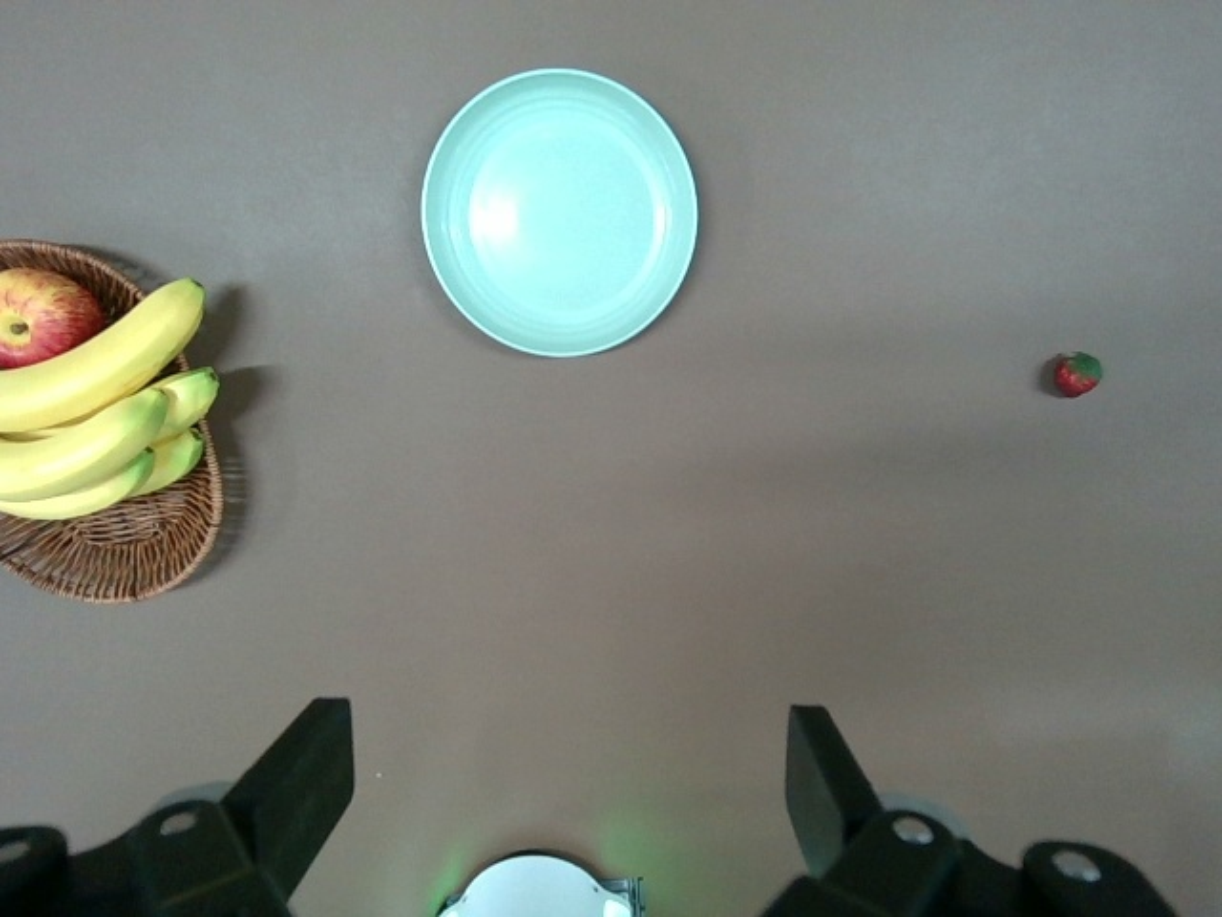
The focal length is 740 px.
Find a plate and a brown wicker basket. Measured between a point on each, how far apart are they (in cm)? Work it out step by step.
Plate: at (558, 201), depth ~ 54.8 cm
Brown wicker basket: at (128, 553), depth ~ 59.9 cm
Gap across the image ~ 44.4 cm
Depth gap = 59.9 - 54.8 = 5.1 cm
Straight-line distance = sqrt(gap across the image**2 + depth gap**2) = sqrt(44.4**2 + 5.1**2) = 44.7 cm
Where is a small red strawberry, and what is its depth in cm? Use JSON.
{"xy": [1075, 371], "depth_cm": 56.8}
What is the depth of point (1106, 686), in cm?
68.4
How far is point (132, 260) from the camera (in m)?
0.552
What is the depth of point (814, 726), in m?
0.137
